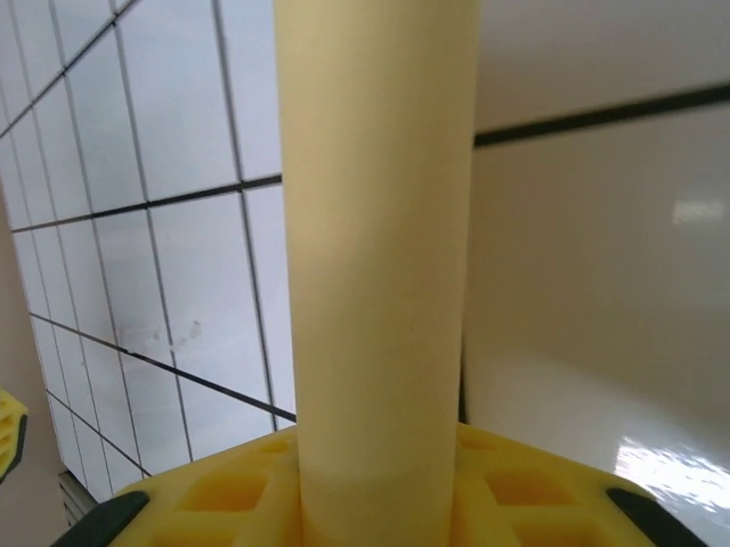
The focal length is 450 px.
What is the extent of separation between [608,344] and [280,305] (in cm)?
12.4

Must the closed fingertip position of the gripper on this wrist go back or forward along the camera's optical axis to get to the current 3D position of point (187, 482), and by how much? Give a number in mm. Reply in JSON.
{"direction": "back", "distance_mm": 26}

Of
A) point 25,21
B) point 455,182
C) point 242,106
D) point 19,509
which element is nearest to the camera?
point 455,182

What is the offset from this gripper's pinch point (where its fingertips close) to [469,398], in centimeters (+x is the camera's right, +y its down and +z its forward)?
(2.8, 0.0, 3.7)

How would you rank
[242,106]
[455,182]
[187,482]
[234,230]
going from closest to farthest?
[455,182] < [187,482] < [242,106] < [234,230]

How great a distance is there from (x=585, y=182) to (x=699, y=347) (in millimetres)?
41

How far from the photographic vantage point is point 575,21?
94 mm

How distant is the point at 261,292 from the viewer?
19.3 centimetres

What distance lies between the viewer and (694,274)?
0.290 feet

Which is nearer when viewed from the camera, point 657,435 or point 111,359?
point 657,435

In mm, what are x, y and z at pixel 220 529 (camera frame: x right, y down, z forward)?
(-18, 32, 57)

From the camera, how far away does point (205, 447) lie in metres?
0.264

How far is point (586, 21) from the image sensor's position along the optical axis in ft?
0.304

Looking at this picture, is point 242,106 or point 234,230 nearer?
point 242,106

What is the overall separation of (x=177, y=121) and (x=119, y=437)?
296mm

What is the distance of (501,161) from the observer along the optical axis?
0.111 meters

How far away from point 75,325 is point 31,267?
143 mm

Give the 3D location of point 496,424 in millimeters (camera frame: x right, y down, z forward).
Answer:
(37, 41, 126)

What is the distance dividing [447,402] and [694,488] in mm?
81

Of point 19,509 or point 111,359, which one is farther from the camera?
point 19,509

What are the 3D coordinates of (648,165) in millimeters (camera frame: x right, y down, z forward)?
(57, -23, 90)

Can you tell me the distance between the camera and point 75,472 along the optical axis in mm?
537

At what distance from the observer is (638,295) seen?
0.096 meters

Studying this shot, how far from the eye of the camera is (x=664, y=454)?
0.098 metres

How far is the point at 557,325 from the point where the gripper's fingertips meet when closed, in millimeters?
53

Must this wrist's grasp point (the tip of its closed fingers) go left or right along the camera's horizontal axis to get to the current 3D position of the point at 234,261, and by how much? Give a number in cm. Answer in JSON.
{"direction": "left", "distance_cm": 6.1}

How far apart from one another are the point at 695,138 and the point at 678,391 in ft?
0.168
